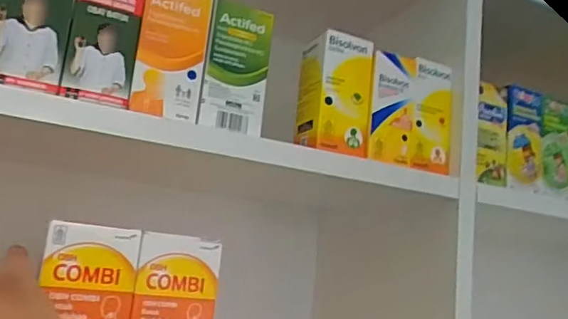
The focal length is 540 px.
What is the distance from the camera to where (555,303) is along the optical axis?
977 millimetres

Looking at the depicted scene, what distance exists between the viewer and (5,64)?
35.1 cm

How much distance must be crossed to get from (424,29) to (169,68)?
28.8cm

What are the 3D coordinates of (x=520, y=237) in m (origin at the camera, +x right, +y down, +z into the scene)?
(0.488, 0.161, 1.111)

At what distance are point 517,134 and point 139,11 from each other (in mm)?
371

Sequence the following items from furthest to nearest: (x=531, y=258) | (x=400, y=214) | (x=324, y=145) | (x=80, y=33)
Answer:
(x=531, y=258)
(x=400, y=214)
(x=324, y=145)
(x=80, y=33)

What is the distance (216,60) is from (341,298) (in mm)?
337

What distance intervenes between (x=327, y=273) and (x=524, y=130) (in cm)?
27.4

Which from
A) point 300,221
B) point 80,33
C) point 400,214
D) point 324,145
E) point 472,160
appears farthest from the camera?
point 300,221

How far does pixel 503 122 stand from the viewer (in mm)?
521

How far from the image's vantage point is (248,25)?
427mm

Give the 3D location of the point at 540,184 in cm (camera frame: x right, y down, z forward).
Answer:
(25.5, 2.5, 53.6)

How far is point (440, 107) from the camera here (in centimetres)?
49.5

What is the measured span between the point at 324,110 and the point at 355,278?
0.782 ft

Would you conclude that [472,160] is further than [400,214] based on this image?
No

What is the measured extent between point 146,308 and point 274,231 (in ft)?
1.085

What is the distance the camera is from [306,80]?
0.479 m

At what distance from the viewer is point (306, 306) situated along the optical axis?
2.208 ft

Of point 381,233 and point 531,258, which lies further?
point 531,258

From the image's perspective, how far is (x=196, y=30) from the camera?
41.2 centimetres

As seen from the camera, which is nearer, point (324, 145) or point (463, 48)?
point (324, 145)

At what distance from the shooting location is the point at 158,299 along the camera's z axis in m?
0.377

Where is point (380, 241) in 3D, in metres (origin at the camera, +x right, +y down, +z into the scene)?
(0.103, 0.087, 0.575)
